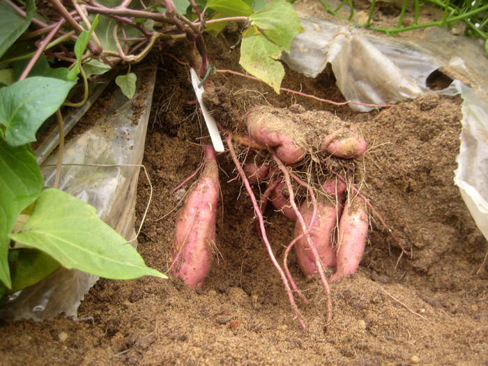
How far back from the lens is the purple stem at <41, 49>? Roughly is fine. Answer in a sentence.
Along the camera's viewing axis, the purple stem at <41, 49> is 42 centimetres out.

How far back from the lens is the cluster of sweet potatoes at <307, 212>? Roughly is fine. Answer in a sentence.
Along the camera's viewing axis, the cluster of sweet potatoes at <307, 212> is 56 centimetres out.

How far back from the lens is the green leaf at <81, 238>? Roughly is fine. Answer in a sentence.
Along the camera's viewing axis, the green leaf at <81, 238> is 33 centimetres out.

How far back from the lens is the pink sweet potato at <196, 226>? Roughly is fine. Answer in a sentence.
Along the camera's viewing axis, the pink sweet potato at <196, 226> is 53 centimetres out.

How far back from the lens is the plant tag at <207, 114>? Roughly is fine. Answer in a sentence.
Along the camera's viewing axis, the plant tag at <207, 114> is 54 centimetres out.

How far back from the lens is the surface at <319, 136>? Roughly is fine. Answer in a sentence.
Along the camera's viewing axis, the surface at <319, 136> is 53 centimetres out.

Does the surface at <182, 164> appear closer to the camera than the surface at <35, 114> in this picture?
no

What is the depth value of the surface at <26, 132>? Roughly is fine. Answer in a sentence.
The depth of the surface at <26, 132> is 34 centimetres.

